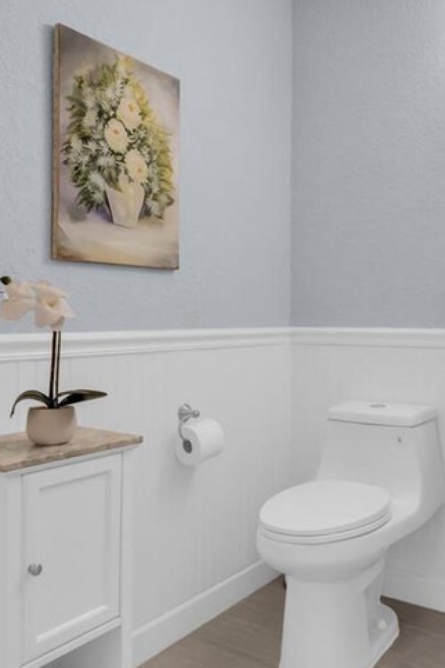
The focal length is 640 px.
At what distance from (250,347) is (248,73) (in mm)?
1037

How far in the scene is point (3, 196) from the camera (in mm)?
1643

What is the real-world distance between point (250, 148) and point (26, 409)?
1.30 meters

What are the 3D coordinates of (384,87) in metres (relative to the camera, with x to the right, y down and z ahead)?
(0.62, -0.94, 2.37)

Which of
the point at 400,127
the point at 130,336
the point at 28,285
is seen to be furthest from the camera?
the point at 400,127

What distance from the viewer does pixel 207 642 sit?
6.98 ft

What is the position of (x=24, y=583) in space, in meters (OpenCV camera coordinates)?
(-0.40, 0.51, 1.37)

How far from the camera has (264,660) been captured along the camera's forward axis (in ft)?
6.55

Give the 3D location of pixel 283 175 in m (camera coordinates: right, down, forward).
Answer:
(0.26, -0.66, 2.61)

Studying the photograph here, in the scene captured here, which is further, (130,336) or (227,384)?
(227,384)

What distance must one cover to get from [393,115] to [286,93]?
49 cm

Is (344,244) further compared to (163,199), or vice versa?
(344,244)

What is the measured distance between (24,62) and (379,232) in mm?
1352

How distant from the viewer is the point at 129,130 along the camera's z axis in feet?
6.32

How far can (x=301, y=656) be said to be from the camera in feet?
6.02

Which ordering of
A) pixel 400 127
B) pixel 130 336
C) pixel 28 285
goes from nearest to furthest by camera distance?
pixel 28 285 < pixel 130 336 < pixel 400 127

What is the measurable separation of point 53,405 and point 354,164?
1.55 m

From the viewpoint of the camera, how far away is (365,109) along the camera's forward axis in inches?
95.2

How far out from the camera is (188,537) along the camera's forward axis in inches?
86.2

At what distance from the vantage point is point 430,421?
7.23 feet

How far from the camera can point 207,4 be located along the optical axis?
2.21m

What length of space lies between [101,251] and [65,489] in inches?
28.1

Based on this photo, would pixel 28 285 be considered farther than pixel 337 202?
No
